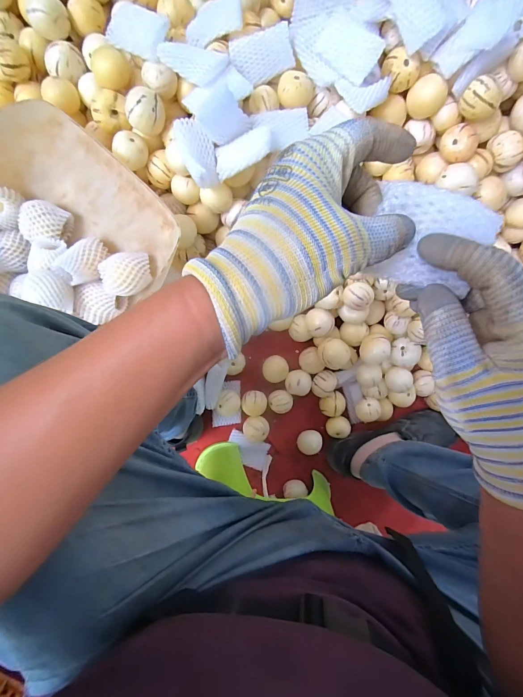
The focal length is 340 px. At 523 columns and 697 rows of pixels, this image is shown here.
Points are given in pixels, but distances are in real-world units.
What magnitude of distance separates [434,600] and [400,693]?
5.09 inches

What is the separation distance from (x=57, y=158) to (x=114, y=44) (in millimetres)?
182

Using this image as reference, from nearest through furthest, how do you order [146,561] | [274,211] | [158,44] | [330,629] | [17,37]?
1. [274,211]
2. [330,629]
3. [146,561]
4. [158,44]
5. [17,37]

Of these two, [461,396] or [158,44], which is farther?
[158,44]

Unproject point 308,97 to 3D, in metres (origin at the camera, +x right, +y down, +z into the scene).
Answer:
(0.069, -0.366, 0.496)

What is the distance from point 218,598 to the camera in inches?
10.26

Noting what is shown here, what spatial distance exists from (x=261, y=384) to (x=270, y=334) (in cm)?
10.5

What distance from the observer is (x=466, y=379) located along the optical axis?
190 millimetres

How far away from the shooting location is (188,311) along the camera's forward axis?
0.16 m

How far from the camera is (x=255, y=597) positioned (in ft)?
0.84

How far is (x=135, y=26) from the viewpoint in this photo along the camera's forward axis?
0.46m

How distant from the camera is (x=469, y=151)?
1.681ft

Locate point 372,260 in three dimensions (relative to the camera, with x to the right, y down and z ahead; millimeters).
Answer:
(60, -47, 183)

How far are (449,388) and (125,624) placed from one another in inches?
11.00

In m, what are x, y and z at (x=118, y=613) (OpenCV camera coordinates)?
(-0.105, 0.194, 0.249)

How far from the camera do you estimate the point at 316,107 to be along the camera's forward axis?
0.52m

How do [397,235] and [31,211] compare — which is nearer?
[397,235]

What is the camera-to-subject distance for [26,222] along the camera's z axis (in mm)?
531

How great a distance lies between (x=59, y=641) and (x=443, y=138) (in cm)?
73.9

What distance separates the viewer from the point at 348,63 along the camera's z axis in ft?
1.53

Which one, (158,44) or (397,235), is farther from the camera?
(158,44)

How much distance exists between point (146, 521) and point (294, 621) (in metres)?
0.13

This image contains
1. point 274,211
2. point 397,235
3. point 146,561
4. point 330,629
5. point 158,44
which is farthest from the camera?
point 158,44
